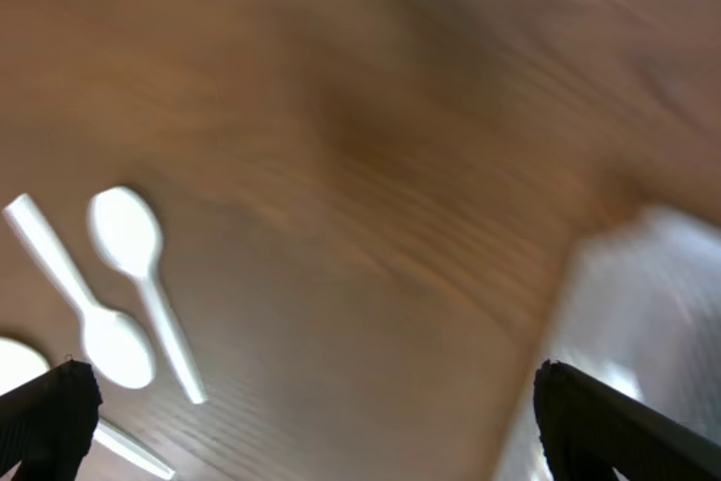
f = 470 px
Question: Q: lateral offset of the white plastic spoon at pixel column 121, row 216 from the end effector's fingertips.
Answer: Best guess: 5.6 in left.

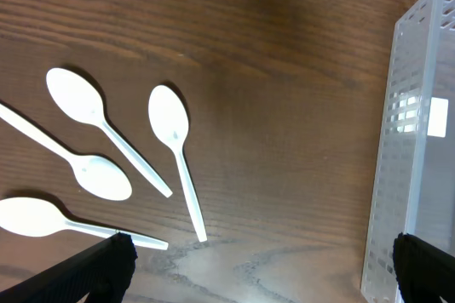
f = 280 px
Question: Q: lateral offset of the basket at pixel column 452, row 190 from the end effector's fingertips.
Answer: Best guess: 9.0 in right.

